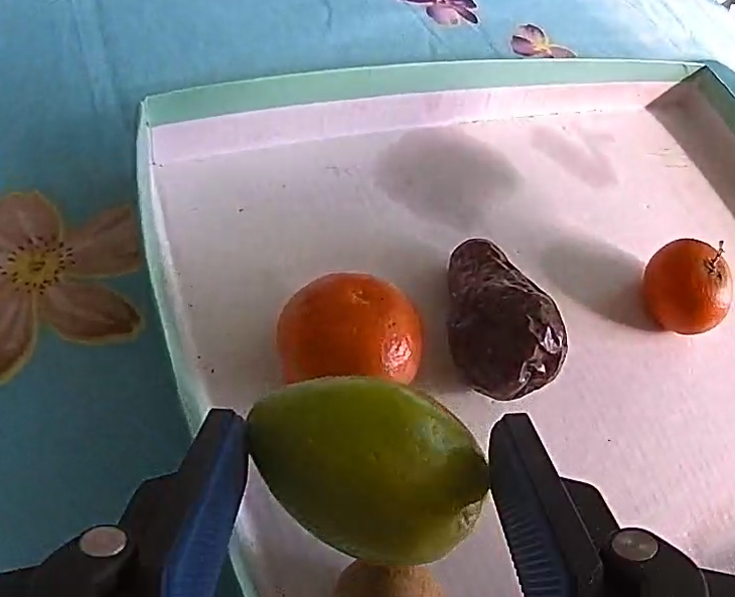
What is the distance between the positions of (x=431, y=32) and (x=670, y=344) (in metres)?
0.188

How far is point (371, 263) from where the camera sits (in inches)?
8.02

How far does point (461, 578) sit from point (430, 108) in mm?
173

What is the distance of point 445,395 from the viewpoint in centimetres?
18.3

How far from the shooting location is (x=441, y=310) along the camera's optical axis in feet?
0.654

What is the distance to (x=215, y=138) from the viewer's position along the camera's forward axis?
0.682 feet

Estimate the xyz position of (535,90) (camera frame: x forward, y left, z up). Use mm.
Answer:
(253, -74, 91)

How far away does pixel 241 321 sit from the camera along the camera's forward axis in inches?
7.20

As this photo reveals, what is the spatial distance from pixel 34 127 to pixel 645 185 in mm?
262

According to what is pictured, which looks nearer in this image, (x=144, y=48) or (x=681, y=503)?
(x=681, y=503)

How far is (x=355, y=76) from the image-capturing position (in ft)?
0.698

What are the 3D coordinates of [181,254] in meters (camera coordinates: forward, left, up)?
(0.191, 0.059, 0.014)

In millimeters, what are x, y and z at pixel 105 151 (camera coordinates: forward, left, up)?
(210, 97, 54)

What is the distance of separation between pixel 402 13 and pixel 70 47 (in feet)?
0.540

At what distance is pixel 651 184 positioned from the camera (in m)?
0.261

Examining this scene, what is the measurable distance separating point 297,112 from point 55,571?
179mm

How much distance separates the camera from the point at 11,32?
231 mm

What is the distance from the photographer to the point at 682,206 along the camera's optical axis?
0.257 m

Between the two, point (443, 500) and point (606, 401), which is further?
point (606, 401)

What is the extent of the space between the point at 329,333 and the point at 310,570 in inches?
2.44

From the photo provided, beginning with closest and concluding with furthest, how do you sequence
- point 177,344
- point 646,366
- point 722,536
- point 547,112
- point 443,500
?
point 443,500, point 177,344, point 722,536, point 646,366, point 547,112

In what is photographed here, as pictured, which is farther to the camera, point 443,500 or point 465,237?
point 465,237

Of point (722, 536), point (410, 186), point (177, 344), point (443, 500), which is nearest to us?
point (443, 500)
